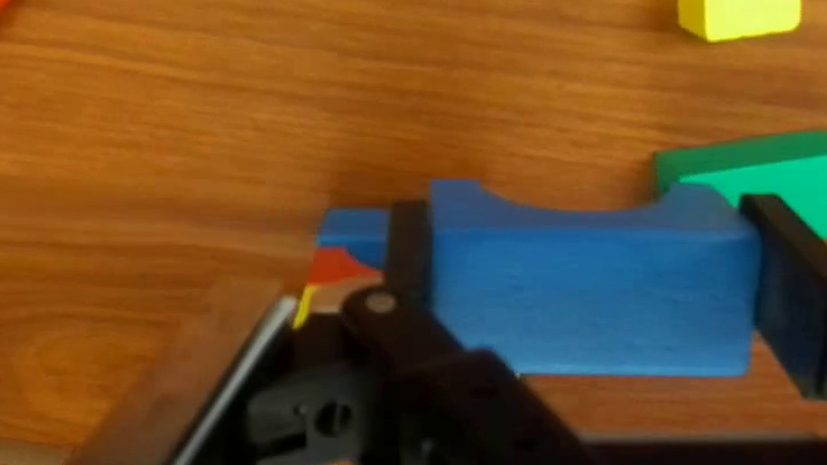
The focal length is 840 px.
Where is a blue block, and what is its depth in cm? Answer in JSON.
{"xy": [584, 291], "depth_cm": 15.6}
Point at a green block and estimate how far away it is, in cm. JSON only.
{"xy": [804, 165], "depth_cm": 26.9}
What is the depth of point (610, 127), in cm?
29.5
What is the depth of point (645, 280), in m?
0.155
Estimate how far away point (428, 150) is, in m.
0.297
